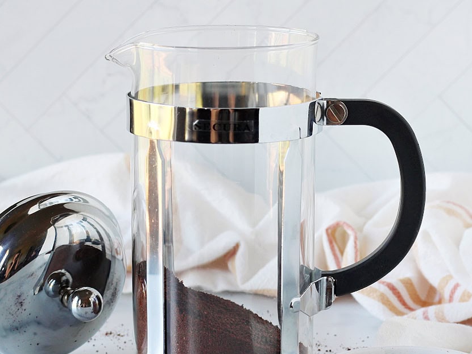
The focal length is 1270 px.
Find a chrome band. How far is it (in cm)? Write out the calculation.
Position in the image: (226, 113)
Edge pixels: (130, 110), (321, 113)
Span in the image = √((321 - 130)² + (113 - 110)²) = 191 px
Physical span ≈ 9.5 cm
Depth = focal length · physical span / span in the image = 1270 · 9.5 / 191 = 63.2 cm
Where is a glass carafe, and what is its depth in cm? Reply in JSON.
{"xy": [238, 206], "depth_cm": 63.5}
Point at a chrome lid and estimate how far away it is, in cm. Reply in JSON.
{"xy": [43, 278], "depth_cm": 67.8}
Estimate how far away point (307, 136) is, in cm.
64.8
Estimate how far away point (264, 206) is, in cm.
63.5
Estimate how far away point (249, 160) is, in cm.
62.8
